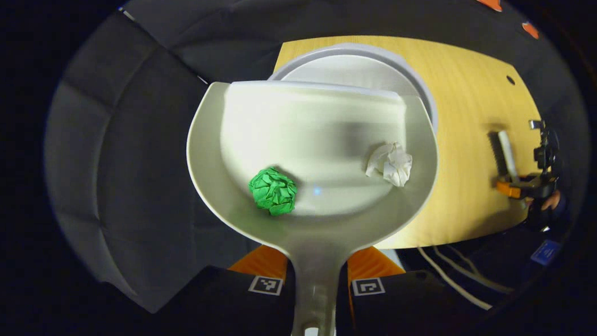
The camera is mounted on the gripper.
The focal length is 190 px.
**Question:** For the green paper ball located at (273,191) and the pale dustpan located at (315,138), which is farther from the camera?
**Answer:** The pale dustpan.

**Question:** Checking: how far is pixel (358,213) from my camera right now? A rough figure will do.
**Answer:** About 0.14 m.

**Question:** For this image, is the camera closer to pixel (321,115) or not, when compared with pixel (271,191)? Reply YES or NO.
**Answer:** NO.

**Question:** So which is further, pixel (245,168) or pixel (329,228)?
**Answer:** Pixel (245,168).

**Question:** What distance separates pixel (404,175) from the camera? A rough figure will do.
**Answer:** About 0.14 m.

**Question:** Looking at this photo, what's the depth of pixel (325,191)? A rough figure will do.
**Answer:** About 0.16 m.

